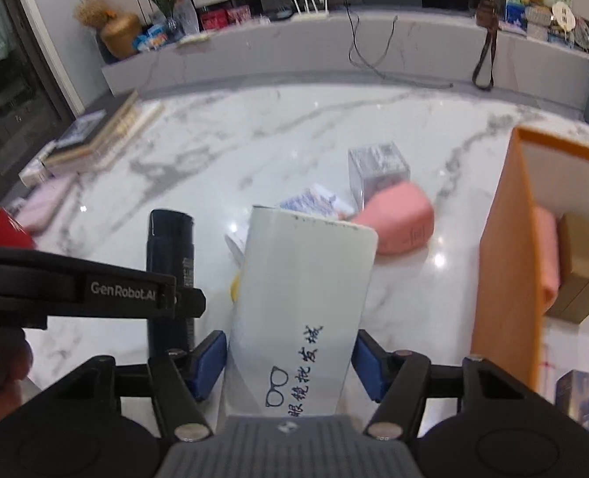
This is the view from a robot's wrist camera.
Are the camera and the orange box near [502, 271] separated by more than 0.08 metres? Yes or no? yes
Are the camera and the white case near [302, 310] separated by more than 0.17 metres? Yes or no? no
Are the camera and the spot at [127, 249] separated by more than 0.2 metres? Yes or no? yes
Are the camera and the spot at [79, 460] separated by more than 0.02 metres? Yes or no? yes
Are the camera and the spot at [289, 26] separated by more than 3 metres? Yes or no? no
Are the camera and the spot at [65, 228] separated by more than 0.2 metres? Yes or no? yes
